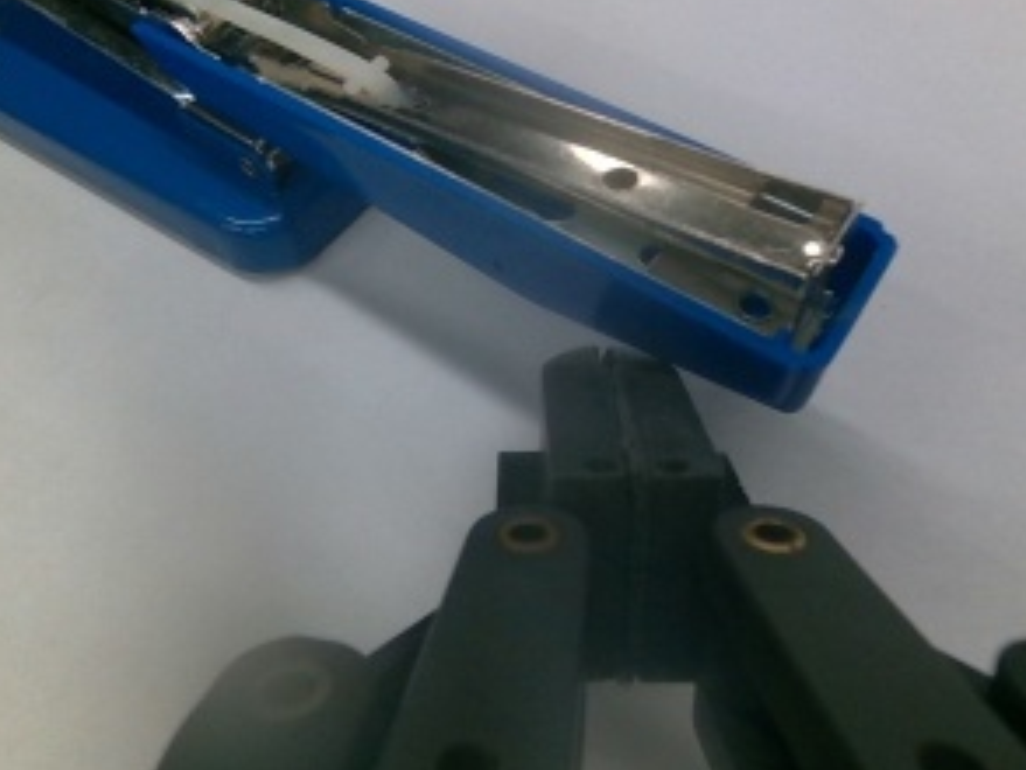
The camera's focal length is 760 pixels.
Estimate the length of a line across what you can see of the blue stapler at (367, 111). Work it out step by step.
Physical size ≈ 4.3 cm
Opposite edges: (306, 260), (405, 21)
Size in the image = √((405 - 306)² + (260 - 21)²) = 259 px
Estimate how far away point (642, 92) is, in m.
0.15
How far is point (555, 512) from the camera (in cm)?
7.1
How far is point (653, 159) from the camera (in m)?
0.10
